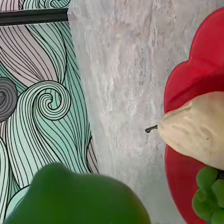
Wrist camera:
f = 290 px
the point at [115, 33] depth from viewpoint (inches) = 21.5
the point at [45, 41] depth from viewpoint (inches) = 34.6
the point at [207, 97] depth from viewpoint (inches) = 10.1
